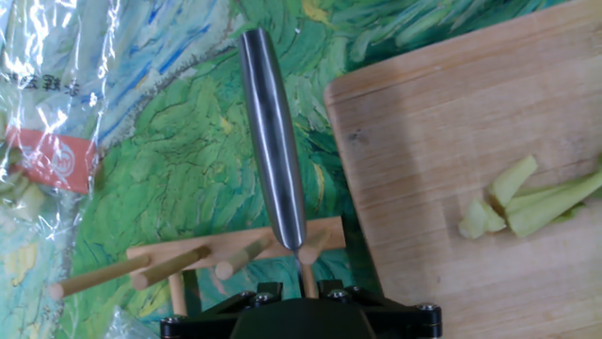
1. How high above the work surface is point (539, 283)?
~1.6 cm.
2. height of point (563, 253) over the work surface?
~1.6 cm.
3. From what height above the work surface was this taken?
~30.4 cm.
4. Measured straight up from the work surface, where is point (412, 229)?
~1.5 cm.
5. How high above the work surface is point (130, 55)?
~0.0 cm.
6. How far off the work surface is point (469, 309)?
~1.6 cm.
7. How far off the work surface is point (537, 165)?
~1.6 cm.
